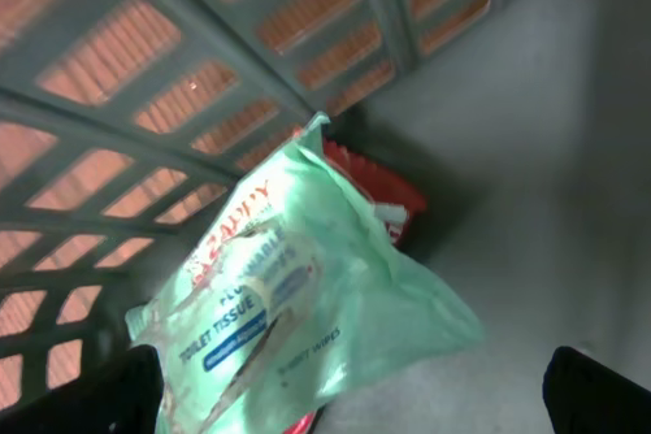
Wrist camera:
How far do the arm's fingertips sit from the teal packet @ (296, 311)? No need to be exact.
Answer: 2 centimetres.
